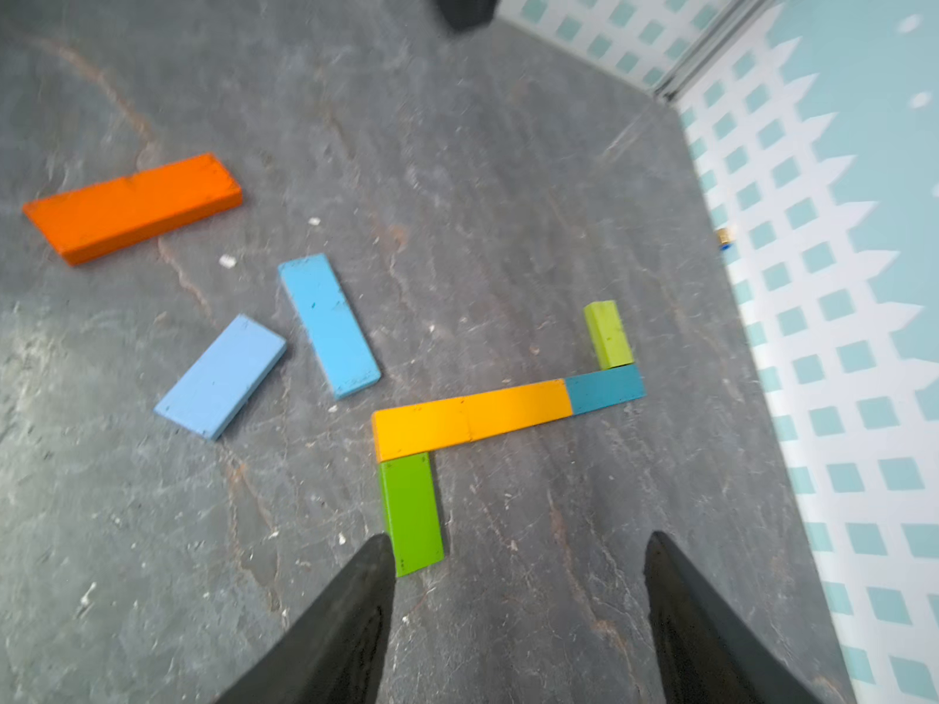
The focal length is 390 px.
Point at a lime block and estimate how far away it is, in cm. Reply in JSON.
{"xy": [608, 335], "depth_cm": 37.3}
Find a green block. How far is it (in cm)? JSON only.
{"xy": [410, 512], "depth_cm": 23.9}
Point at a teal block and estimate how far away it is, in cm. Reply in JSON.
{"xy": [604, 388], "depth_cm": 34.8}
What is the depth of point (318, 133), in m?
0.31
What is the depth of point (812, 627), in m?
0.41
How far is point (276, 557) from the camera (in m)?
0.21
